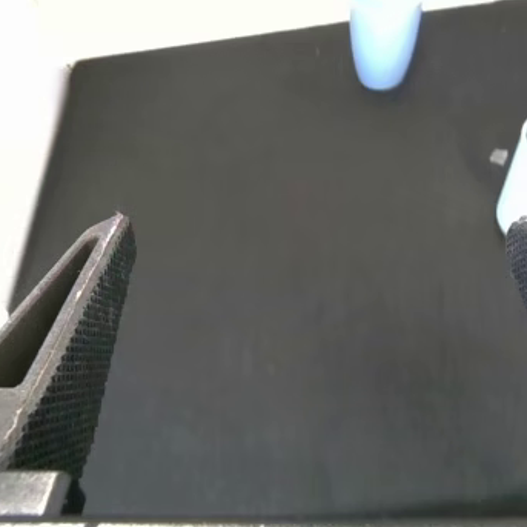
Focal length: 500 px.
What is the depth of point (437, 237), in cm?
44.0
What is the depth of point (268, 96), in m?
0.597
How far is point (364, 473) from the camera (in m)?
0.326
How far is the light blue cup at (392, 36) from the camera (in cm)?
52.3
